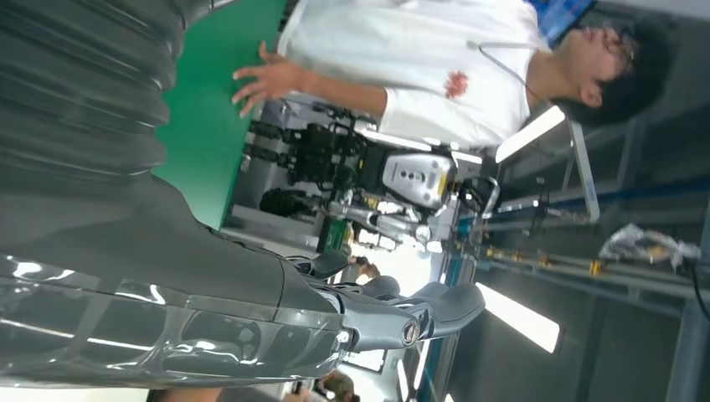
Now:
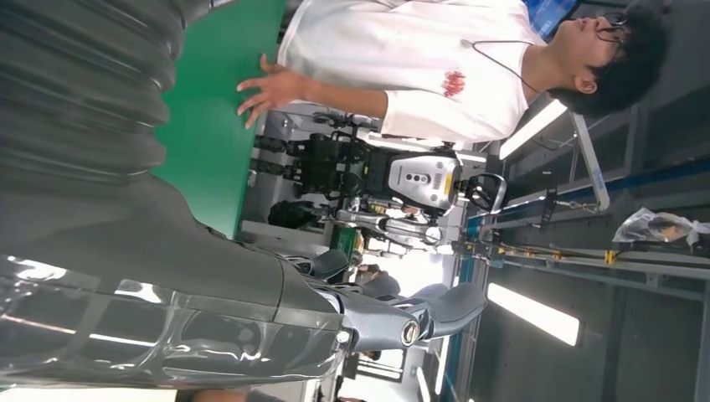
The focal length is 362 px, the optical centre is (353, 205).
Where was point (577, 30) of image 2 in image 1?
[585, 41]
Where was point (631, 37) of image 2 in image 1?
[640, 52]
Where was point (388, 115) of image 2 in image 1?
[386, 112]
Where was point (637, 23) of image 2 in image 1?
[644, 38]
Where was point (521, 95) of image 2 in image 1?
[524, 101]
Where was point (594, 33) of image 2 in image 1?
[602, 46]
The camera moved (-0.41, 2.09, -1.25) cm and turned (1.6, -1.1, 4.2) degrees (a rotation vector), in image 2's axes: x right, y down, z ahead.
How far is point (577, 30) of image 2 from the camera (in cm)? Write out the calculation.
In image 1: (585, 41)
Lens distortion: small
Corrected for the turn = (585, 41) rotated by (-1.6, 1.1, -4.2) degrees = (580, 34)
Parallax in y = 34 - 30 = 4 px, too small to triangulate
Estimated depth ≈ 89.5 cm
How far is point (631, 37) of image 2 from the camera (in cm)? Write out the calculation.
In image 1: (640, 52)
Lens distortion: small
Corrected for the turn = (640, 52) rotated by (-1.6, 1.1, -4.2) degrees = (636, 41)
Parallax in x = 636 - 631 = 5 px, too small to triangulate
Estimated depth ≈ 84.3 cm
